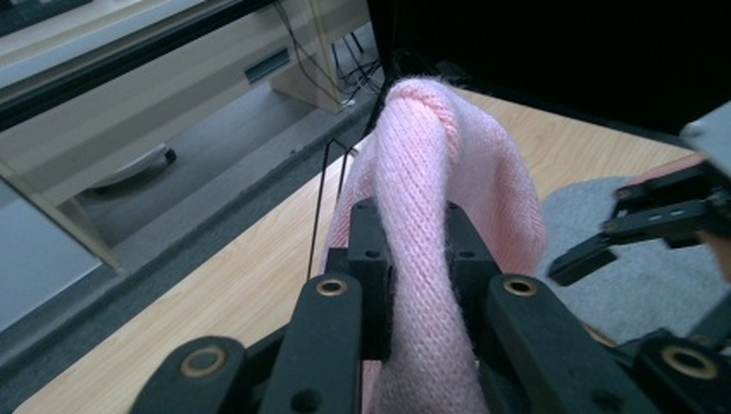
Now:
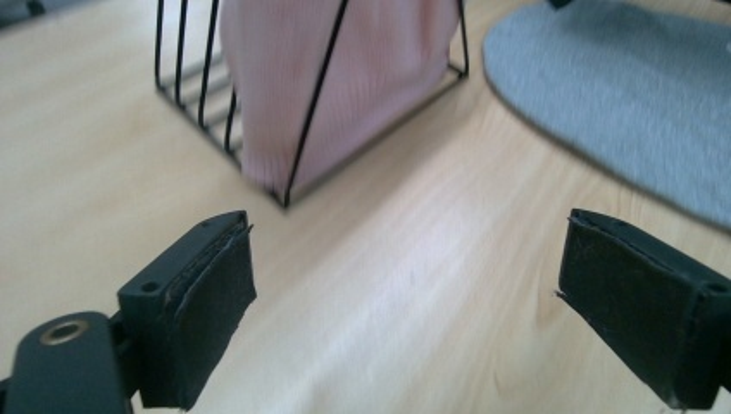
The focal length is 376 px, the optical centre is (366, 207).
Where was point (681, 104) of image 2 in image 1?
[691, 279]
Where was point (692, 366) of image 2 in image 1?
on the gripper
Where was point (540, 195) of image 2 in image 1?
hidden
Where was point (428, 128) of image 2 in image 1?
hidden
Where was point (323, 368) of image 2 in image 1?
out of view
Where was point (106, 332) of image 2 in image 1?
on the gripper
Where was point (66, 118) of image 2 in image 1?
[256, 326]
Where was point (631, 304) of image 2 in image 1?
on the gripper
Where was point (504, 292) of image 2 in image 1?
out of view
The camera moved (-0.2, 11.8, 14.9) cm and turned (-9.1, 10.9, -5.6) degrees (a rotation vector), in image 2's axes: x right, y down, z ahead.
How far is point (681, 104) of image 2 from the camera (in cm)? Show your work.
Match in image 1: (691, 279)
Lens distortion: small
Without the rotation = (691, 279) rotated by (9.1, -10.9, 5.6) degrees = (573, 237)
Shift in y = 237 - 104 = 133 px
Pixels from centre = 237 - 207 = 30 px
Depth = (focal length * move down - pixels from centre * move ahead) / shift = (376 * 11.8 - 30 * 14.9) / 133 = (4436.8 - 447) / 133 = 3989.8 / 133 = 30.0 cm
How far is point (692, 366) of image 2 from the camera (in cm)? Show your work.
Match in image 1: it moves with the camera, so can't triangulate
Depth by eye ~ 6.3 cm
